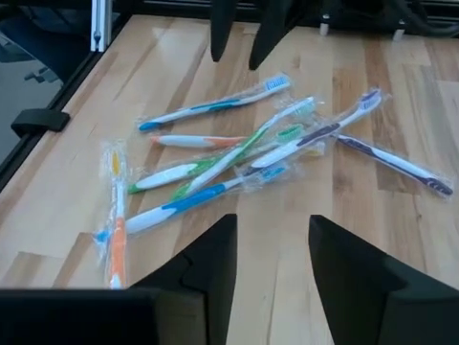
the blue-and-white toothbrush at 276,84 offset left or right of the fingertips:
29 millimeters to the right
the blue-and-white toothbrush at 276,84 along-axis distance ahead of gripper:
296 millimeters
